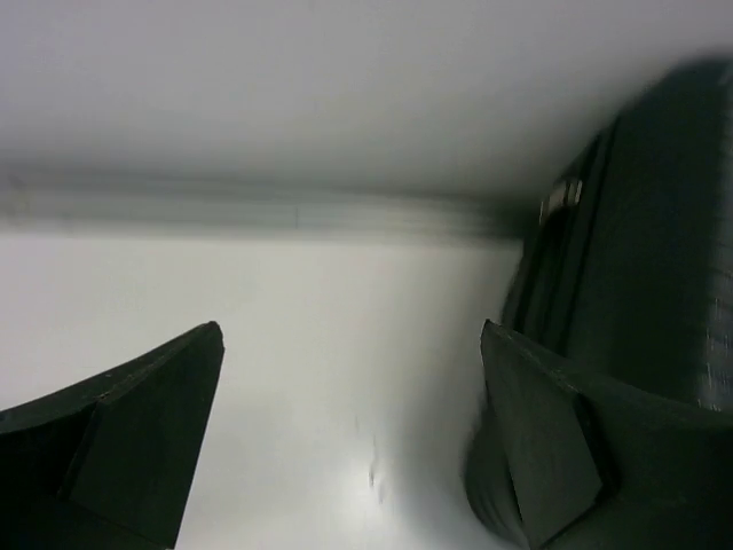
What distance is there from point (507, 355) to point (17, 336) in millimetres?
409

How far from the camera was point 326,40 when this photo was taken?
0.328 m

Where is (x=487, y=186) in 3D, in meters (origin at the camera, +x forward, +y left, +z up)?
(0.502, -0.129, 0.101)

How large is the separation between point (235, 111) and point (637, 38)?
0.328m

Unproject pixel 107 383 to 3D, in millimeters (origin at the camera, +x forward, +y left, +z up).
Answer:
(94, 56, -23)

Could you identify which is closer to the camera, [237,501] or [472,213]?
[237,501]

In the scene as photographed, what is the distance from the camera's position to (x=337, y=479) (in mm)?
366

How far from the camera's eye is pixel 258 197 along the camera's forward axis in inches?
18.61

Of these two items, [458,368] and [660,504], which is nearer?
[660,504]

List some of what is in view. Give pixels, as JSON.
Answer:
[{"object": "luggage", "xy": [653, 264]}]

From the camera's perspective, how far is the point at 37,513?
6.7cm

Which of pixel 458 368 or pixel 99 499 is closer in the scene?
pixel 99 499

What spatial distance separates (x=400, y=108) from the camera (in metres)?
0.392

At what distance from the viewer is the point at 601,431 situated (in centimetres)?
7.3

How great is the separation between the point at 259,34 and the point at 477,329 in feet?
1.060

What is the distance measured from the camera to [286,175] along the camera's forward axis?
1.488 feet

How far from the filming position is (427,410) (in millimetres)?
406

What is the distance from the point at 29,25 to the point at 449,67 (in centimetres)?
29.7
